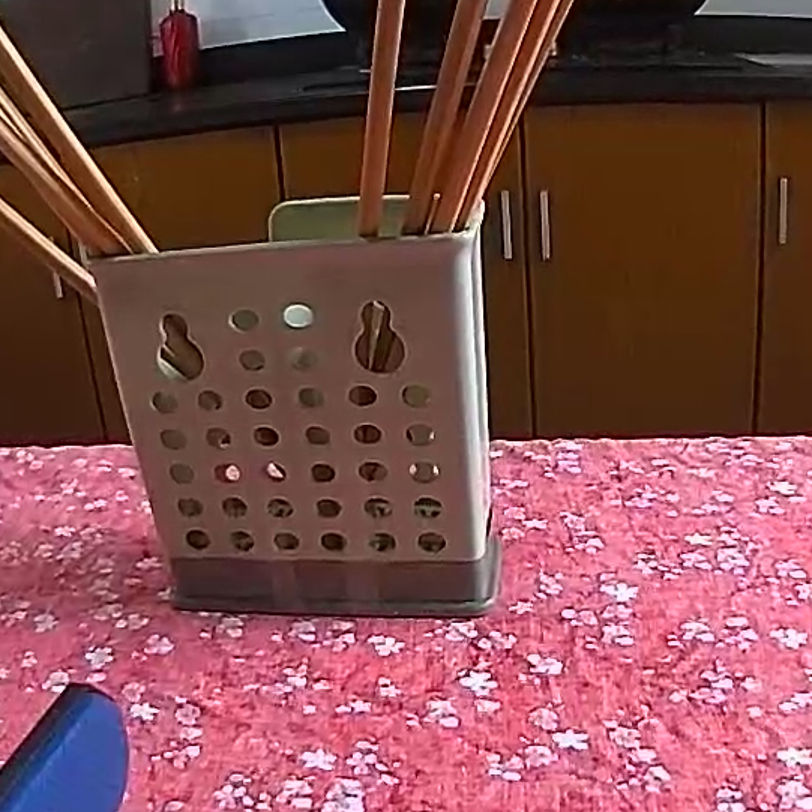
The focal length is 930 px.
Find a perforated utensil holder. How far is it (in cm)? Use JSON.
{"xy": [302, 384], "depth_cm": 30.4}
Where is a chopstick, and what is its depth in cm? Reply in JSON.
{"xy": [377, 188], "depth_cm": 27.0}
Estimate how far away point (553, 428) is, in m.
1.566
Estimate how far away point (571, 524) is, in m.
0.397
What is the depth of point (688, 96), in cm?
134.5
